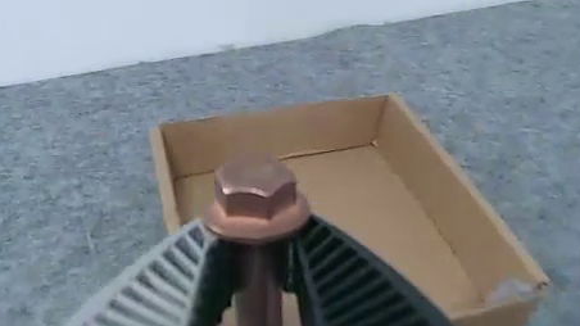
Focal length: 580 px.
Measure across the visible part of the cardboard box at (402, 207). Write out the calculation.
Physical size ≈ 19.3 cm
Endpoints: (174, 122), (528, 254)
Apparent size = √((528 − 174)² + (254 − 122)²) = 378 px
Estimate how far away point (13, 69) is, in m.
0.404
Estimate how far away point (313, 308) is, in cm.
9.1
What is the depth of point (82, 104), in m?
0.392
